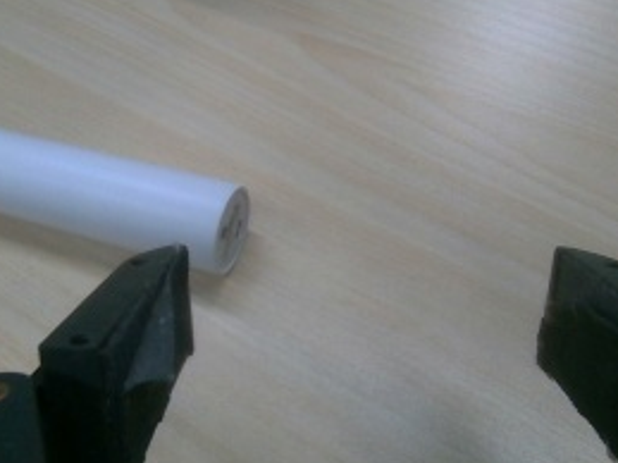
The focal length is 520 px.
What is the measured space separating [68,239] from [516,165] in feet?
0.486

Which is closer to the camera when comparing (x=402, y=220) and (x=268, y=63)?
(x=402, y=220)

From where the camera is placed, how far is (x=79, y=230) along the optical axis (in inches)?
5.92

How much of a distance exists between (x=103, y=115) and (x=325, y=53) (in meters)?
0.087

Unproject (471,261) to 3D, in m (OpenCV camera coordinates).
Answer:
(0.049, 0.009, 0.157)

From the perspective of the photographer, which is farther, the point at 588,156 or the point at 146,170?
the point at 588,156

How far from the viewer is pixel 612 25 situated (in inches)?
8.39

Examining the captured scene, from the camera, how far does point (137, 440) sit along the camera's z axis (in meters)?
0.071

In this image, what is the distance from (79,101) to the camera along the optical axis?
0.193 meters

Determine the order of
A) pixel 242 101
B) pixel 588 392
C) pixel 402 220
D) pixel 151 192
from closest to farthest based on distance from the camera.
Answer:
pixel 588 392 < pixel 151 192 < pixel 402 220 < pixel 242 101

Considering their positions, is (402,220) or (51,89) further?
(51,89)

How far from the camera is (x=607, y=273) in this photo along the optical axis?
0.082 m

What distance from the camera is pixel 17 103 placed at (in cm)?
19.2

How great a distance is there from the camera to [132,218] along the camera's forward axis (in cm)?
14.3

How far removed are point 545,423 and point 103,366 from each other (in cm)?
11.5

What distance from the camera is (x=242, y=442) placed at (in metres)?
0.130

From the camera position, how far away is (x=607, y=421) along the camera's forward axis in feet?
0.255

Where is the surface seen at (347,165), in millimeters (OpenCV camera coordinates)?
(13, -22, 176)

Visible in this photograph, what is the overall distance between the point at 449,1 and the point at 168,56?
12.0 cm

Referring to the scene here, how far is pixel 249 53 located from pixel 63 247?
0.333 feet

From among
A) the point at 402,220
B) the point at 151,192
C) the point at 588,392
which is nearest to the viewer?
the point at 588,392

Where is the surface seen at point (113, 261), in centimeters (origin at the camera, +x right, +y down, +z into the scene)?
(-5.9, 0.9, 15.7)

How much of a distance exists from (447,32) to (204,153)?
0.112m
